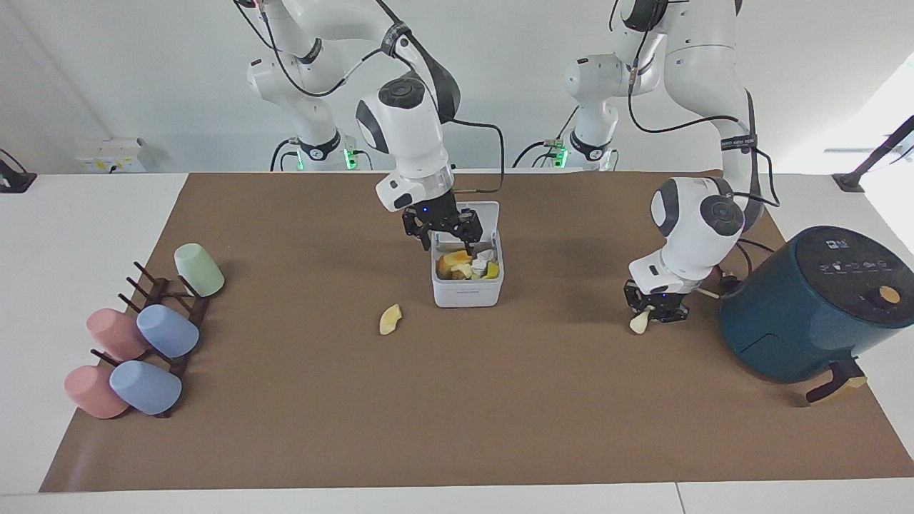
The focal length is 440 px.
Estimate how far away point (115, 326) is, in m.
0.824
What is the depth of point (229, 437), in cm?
82.1
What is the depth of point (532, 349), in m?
0.936
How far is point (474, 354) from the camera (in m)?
0.924
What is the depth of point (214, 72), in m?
1.632
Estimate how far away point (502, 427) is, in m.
0.841
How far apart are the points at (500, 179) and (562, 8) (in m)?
0.726
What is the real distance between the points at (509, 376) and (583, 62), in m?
0.796
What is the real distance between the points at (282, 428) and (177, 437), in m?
0.192
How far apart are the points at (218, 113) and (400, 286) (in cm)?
130.4
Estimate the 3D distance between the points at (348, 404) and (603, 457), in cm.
49.2
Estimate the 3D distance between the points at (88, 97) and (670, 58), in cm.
204.2
